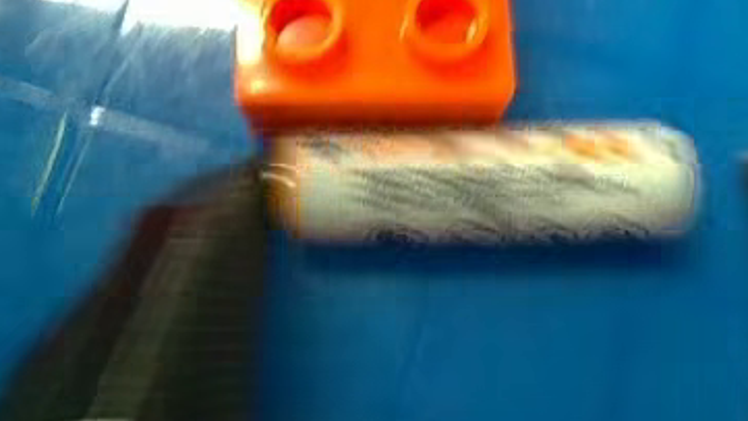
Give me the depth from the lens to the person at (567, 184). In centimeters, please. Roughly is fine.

I can't spot any person.

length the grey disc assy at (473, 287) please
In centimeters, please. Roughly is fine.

I can't see the grey disc assy here.

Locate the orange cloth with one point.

I can't spot any orange cloth.

